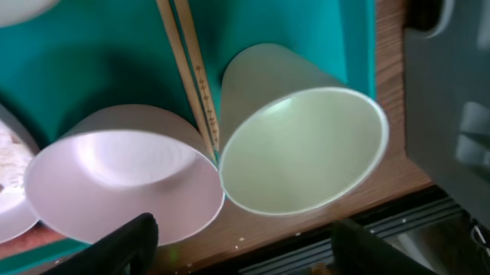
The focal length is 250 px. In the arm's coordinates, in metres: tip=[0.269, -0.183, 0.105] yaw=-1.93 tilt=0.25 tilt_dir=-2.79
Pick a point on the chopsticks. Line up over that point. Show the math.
Chopsticks: pixel (194, 84)
Where the gripper would land: (234, 180)
Error right in the picture: about -0.017 m
Error up in the picture: about 0.013 m
Picture right, in the arm's axes = (cos(yaw), sin(yaw)) = (cos(-1.93), sin(-1.93)) = (-0.352, -0.936)
Picture up, in the arm's axes = (-sin(yaw), cos(yaw)) = (0.936, -0.352)
Move = error right * picture right + error up * picture up = -0.017 * (-0.352, -0.936) + 0.013 * (0.936, -0.352) = (0.018, 0.011) m
Goal = tip + move = (0.269, -0.183) + (0.018, 0.011) = (0.287, -0.172) m
Length of the move = sqrt(0.018^2 + 0.011^2) = 0.021 m
Lined up before moving (within 0.02 m)? 0.021 >= 0.02, so no
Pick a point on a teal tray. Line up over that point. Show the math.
Teal tray: pixel (91, 53)
Where the gripper would land: (234, 180)
Error right in the picture: about -0.075 m
Error up in the picture: about 0.037 m
Picture right, in the arm's axes = (cos(yaw), sin(yaw)) = (cos(-1.93), sin(-1.93)) = (-0.352, -0.936)
Picture up, in the arm's axes = (-sin(yaw), cos(yaw)) = (0.936, -0.352)
Move = error right * picture right + error up * picture up = -0.075 * (-0.352, -0.936) + 0.037 * (0.936, -0.352) = (0.061, 0.057) m
Goal = tip + move = (0.269, -0.183) + (0.061, 0.057) = (0.330, -0.126) m
Length of the move = sqrt(0.061^2 + 0.057^2) = 0.083 m
Lined up before moving (within 0.02 m)? 0.083 >= 0.02, so no
